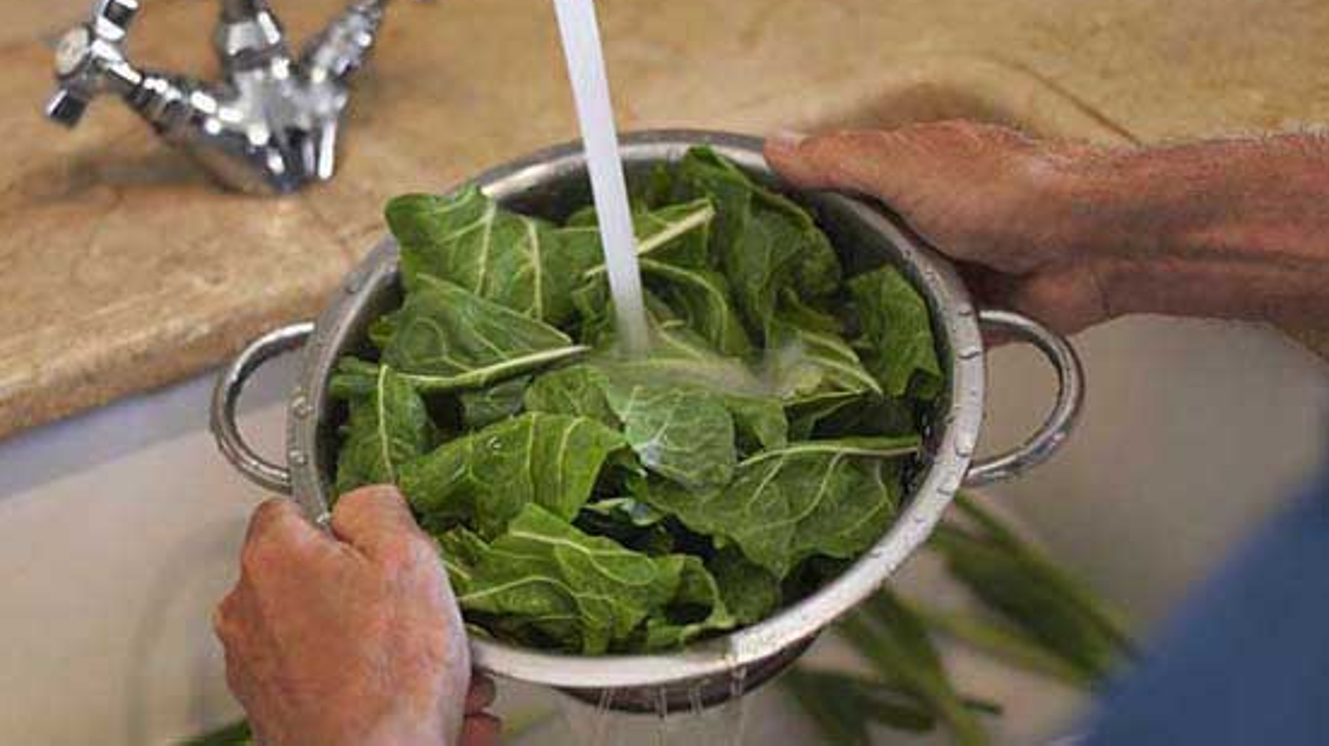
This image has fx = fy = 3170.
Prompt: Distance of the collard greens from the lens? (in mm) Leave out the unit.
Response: 1072

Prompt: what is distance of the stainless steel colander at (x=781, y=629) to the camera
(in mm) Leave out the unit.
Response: 1017

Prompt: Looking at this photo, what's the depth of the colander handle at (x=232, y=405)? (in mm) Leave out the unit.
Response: 1138

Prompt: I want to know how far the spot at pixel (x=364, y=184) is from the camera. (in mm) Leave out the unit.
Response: 1325

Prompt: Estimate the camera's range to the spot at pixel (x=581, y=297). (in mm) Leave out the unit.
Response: 1163

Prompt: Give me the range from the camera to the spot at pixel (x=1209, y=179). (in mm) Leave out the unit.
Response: 1152

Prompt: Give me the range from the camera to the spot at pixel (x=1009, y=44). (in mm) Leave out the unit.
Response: 1355

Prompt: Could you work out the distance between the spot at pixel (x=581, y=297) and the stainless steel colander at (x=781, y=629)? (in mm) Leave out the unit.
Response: 188

